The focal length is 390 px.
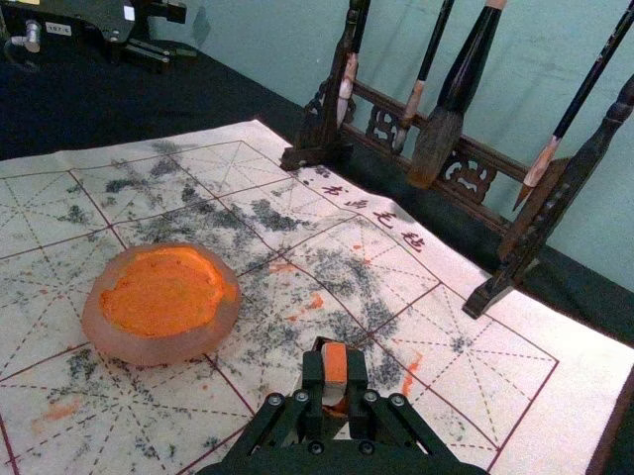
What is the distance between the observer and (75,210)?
32.2 cm

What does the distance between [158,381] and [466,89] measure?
11.43 inches

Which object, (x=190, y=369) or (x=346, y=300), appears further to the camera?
(x=346, y=300)

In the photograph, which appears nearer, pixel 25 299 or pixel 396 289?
pixel 25 299

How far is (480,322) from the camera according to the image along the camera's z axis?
302mm

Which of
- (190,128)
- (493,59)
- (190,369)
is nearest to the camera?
(190,369)

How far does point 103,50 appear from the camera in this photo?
1.099ft

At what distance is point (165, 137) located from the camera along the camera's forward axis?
459 millimetres

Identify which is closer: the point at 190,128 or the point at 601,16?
the point at 601,16

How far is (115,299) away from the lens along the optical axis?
0.788 ft

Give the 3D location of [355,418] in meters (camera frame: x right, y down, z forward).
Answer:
(0.015, 0.066, 0.142)

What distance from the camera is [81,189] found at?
13.60 inches

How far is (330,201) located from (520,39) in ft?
0.811

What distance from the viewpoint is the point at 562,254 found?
15.76 inches

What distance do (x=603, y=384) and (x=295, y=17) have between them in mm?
582

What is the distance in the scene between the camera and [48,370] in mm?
213

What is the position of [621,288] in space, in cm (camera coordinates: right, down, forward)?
(29.2, 4.8, 36.7)

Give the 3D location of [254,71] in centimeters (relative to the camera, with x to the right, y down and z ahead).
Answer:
(-10.6, -29.2, 68.2)

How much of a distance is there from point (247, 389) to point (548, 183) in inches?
9.78

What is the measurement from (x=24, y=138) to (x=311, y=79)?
1.247 feet

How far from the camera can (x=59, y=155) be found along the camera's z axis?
38.2cm

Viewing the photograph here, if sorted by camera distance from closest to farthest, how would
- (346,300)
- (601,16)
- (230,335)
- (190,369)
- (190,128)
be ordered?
(190,369) < (230,335) < (346,300) < (601,16) < (190,128)

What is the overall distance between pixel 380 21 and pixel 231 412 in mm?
478
